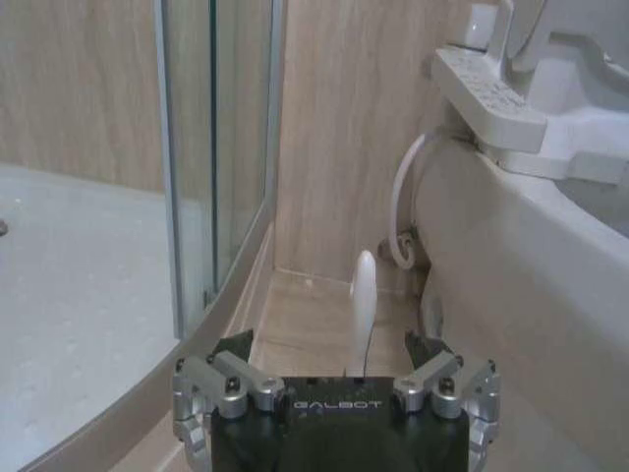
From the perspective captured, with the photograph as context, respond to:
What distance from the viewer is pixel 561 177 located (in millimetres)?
450

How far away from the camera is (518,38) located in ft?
1.518

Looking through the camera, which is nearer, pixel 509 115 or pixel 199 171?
pixel 509 115

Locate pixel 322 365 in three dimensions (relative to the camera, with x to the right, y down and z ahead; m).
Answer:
(0.012, 0.209, 0.715)

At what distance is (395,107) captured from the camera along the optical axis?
804 millimetres

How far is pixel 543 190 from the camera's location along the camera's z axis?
42.1 cm

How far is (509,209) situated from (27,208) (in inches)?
41.81

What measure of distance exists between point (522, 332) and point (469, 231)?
0.144 meters

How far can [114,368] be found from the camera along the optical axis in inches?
18.32

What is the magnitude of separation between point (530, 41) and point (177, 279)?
559mm

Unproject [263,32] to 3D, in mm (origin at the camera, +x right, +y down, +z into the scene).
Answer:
(-123, -358, 736)

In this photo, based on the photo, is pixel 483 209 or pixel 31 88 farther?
pixel 31 88

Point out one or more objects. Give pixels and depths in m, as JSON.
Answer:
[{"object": "brush handle", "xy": [364, 295], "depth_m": 0.260}]

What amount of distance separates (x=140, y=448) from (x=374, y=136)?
68.8 centimetres

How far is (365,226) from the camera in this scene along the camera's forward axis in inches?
35.03

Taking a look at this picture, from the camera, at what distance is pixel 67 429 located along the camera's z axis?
39.5cm

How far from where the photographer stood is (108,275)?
25.45 inches

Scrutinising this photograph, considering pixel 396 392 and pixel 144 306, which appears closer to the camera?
pixel 396 392
